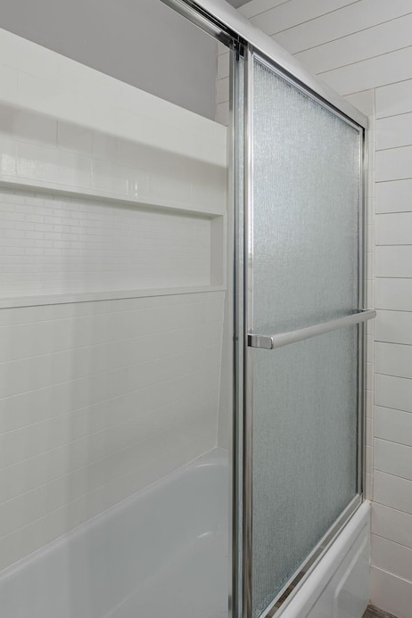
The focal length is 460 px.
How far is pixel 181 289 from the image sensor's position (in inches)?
79.7

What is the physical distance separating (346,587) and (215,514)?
71 centimetres

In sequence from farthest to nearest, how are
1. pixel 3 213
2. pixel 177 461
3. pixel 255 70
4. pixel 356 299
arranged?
pixel 177 461
pixel 356 299
pixel 3 213
pixel 255 70

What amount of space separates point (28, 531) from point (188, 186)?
1438 millimetres

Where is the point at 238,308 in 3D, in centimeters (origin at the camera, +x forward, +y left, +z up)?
(107, -8, 0)

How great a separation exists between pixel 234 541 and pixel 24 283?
3.15 feet

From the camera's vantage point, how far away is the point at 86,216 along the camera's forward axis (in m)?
1.64

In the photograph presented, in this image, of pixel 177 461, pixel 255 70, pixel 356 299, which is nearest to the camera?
pixel 255 70

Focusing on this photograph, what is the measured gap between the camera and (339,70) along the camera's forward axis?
1.73 metres

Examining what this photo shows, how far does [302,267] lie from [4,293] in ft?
2.91

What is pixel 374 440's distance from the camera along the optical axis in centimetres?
170

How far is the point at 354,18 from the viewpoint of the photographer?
1.68 metres

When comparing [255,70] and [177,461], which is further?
[177,461]

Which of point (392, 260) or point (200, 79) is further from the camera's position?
point (200, 79)

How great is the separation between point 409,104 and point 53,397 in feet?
5.10

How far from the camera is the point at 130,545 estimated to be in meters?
1.74

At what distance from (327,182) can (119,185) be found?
75 cm

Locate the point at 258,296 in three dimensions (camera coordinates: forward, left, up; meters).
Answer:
(1.11, -0.13, 0.03)

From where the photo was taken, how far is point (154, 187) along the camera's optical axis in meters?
1.86

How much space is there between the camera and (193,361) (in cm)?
214

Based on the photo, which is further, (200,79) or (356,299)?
(200,79)

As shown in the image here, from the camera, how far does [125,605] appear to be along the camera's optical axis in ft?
5.36

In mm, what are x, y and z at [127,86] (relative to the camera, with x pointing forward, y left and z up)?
(1691, 285, 813)
